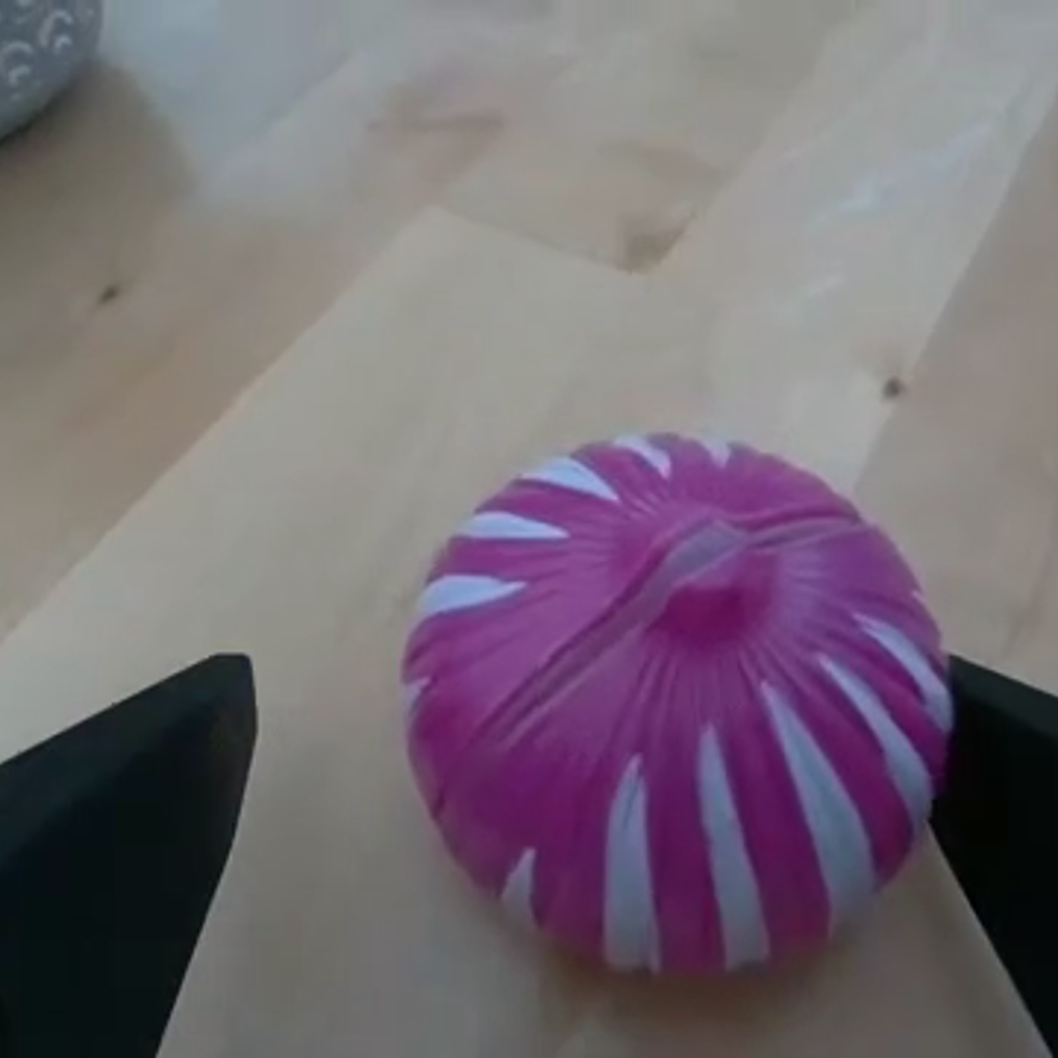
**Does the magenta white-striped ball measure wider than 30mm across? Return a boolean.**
True

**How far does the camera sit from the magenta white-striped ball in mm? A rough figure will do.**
80mm

